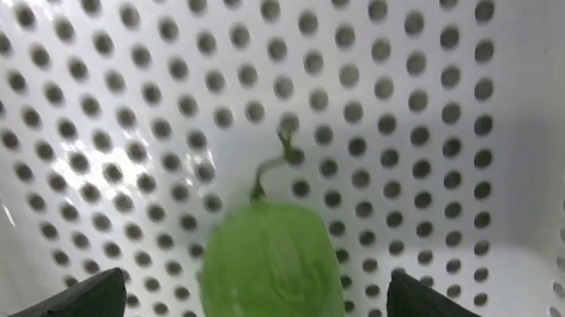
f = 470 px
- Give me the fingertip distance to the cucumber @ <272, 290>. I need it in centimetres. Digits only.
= 1.2
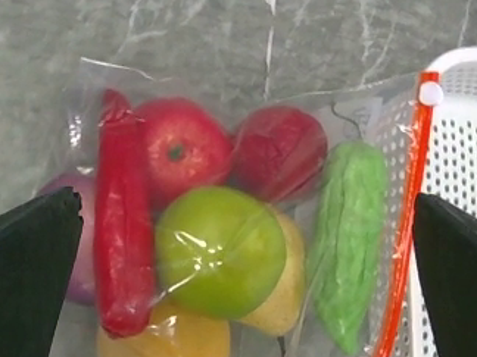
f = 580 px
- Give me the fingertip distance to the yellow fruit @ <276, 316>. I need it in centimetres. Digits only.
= 23.3
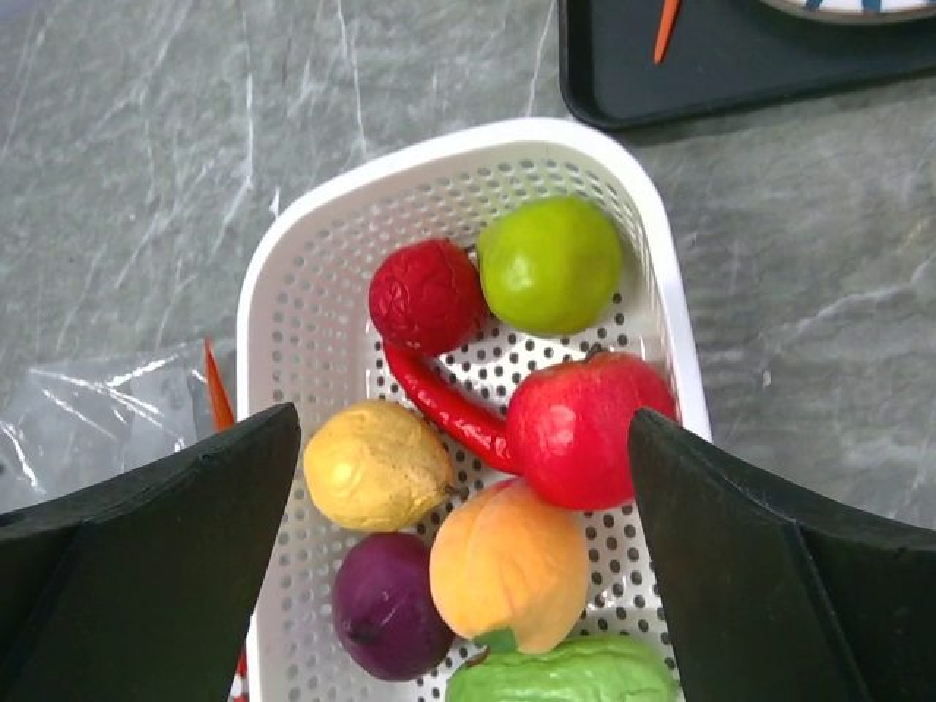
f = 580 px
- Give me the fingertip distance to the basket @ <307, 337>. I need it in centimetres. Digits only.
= 23.3
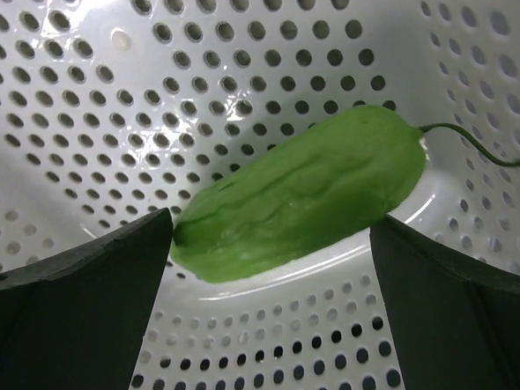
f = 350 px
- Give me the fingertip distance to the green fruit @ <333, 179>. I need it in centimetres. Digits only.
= 4.3
